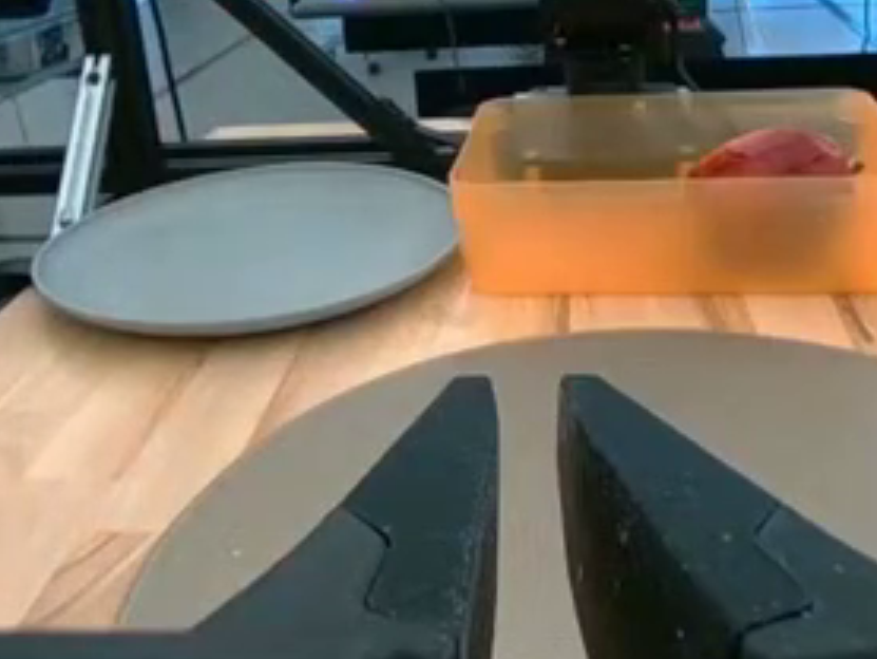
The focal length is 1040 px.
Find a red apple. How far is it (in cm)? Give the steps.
Pixel: (770, 150)
Edge pixels: (707, 153), (850, 153)
Apparent span = 850 - 707 = 143 px
Actual span ~ 7.9 cm
Depth = focal length * actual span / apparent span = 1040 * 7.9 / 143 = 57.5 cm
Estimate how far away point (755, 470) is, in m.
0.401
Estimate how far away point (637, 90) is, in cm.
71.6
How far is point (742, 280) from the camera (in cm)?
55.2
